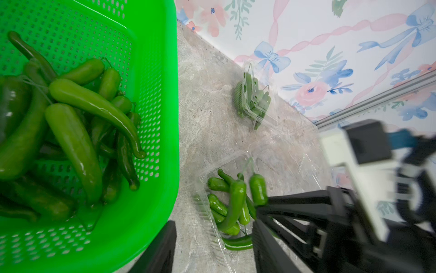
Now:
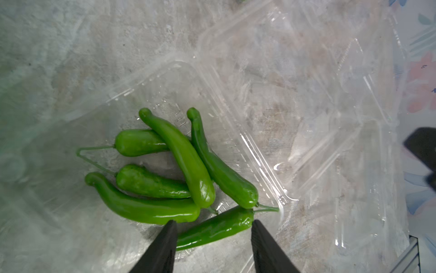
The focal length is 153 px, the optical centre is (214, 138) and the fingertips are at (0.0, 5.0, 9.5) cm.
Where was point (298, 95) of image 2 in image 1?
[280, 178]
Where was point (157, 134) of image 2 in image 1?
[228, 189]
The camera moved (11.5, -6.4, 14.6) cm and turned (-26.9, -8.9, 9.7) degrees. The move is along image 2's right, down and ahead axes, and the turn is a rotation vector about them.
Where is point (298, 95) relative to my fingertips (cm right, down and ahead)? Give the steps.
Same point in image 1: (280, 178)
Lens distortion: small, but non-square pixels can throw off triangulation
Depth by eye ≈ 23.8 cm
Right of the camera ≈ 13.2 cm
Down from the camera ≈ -6.4 cm
From the fingertips = (right, down, depth) - fingertips = (13.2, -6.4, 23.8) - (0.0, 5.0, 9.5) = (13.2, -11.4, 14.3) cm
Between the fingers? no
